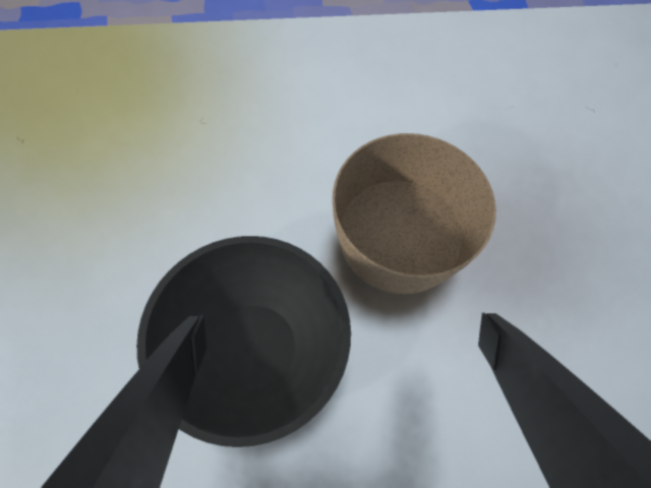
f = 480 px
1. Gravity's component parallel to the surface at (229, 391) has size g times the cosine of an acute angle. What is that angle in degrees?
Roughly 58°.
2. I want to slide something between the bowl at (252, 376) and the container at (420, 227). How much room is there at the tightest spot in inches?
Roughly 0.5 inches.
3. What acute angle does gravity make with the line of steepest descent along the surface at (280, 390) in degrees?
Roughly 56°.
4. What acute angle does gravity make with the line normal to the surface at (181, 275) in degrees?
Roughly 79°.
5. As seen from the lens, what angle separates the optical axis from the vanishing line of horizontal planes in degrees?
Roughly 66°.
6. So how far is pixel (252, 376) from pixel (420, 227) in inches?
Roughly 4.6 inches.
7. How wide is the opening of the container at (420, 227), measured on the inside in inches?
Roughly 2.9 inches.
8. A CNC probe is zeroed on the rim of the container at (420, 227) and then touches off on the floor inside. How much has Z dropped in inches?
Roughly 1.4 inches.
